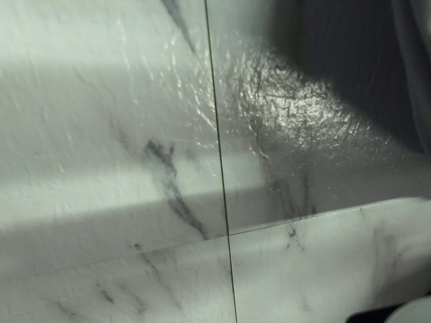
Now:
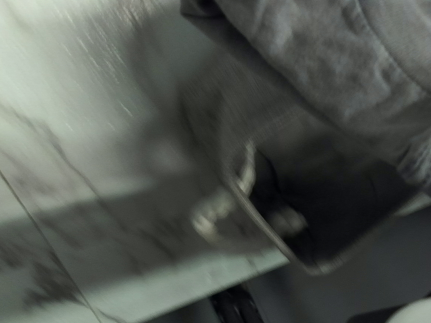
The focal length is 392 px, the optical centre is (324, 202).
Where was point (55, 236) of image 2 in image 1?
out of view
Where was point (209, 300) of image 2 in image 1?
out of view
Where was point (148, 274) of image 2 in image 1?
out of view
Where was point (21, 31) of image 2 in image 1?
[307, 317]
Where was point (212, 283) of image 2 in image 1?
out of view
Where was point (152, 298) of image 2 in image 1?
out of view
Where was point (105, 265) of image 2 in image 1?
out of view
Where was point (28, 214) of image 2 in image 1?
out of view
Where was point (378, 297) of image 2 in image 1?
out of view
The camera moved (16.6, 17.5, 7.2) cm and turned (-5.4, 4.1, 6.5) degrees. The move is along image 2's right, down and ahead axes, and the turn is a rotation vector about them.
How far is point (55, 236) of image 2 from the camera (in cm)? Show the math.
Same point in image 1: out of view, so can't triangulate
Depth ~ 35.7 cm
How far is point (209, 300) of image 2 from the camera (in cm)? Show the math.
Same point in image 1: out of view, so can't triangulate
Depth ~ 53.3 cm
